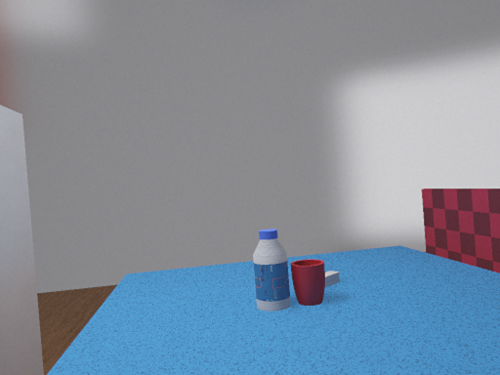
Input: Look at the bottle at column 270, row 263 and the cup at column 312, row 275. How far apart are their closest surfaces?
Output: 0.5 centimetres
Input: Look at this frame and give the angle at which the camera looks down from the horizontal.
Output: 1°
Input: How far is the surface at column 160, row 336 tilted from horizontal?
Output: 0°
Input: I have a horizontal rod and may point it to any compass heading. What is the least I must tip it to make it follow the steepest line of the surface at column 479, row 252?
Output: 90°
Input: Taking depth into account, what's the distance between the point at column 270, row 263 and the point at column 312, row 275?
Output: 6.9 centimetres
